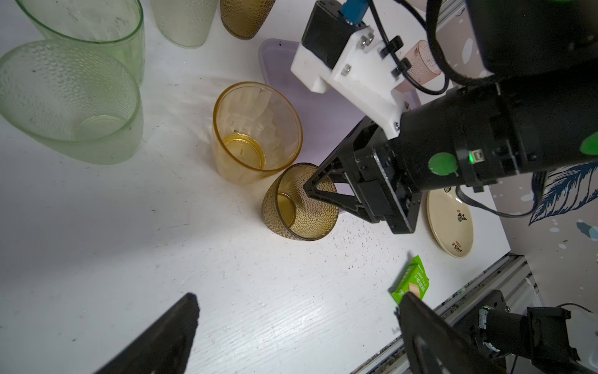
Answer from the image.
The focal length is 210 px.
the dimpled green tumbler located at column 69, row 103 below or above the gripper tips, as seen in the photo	above
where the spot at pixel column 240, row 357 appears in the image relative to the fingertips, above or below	below
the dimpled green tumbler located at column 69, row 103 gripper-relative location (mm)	193 to the left, then 63 up, then 130 forward
